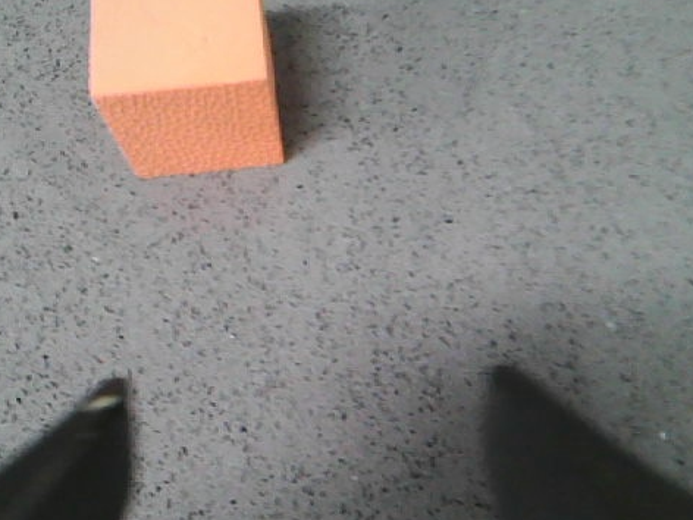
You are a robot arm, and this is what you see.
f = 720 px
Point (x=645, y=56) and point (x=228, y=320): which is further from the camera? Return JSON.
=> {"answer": "point (x=645, y=56)"}
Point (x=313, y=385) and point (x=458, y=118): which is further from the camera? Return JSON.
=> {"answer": "point (x=458, y=118)"}
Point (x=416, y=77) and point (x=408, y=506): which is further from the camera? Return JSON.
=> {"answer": "point (x=416, y=77)"}
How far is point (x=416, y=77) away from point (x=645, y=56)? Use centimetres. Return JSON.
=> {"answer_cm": 9.7}
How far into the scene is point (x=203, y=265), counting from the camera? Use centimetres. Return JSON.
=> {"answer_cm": 27.7}
